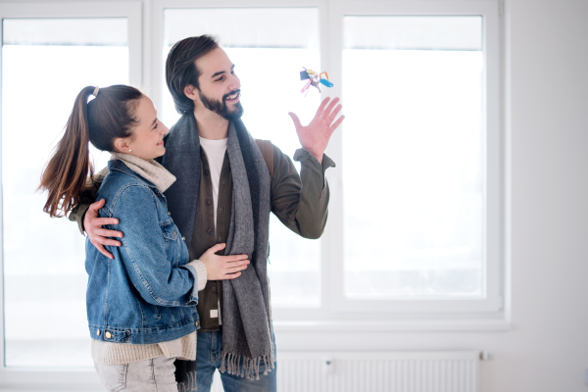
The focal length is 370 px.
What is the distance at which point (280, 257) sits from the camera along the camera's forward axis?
2172 mm

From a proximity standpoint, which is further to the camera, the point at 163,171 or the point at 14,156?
the point at 14,156

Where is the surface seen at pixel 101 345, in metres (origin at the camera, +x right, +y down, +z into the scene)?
(-0.49, 0.38, 0.94)

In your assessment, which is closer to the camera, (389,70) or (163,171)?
(163,171)

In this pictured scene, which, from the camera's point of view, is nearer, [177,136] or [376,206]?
[177,136]

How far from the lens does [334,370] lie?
6.66 feet

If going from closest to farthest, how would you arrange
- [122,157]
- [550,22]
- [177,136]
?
1. [122,157]
2. [177,136]
3. [550,22]

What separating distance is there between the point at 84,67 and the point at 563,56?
8.98 ft

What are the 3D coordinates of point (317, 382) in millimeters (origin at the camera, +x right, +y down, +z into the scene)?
(125, 1016, 2014)

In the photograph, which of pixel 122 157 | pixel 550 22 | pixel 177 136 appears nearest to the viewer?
pixel 122 157

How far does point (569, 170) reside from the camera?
2061 mm

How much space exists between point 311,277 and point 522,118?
58.9 inches

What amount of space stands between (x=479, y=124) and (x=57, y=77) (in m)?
2.51

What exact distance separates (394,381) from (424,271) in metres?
0.63

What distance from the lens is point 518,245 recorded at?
2068mm

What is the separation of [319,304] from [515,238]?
116 centimetres

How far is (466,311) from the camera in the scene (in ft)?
7.04

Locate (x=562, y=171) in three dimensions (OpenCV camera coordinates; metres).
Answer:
(1.49, -0.14, 2.06)

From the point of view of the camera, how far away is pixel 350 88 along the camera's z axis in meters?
2.16

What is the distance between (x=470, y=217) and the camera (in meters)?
2.18

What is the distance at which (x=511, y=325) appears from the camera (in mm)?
2064

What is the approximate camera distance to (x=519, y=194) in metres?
2.06

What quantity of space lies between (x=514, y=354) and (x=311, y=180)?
177 cm
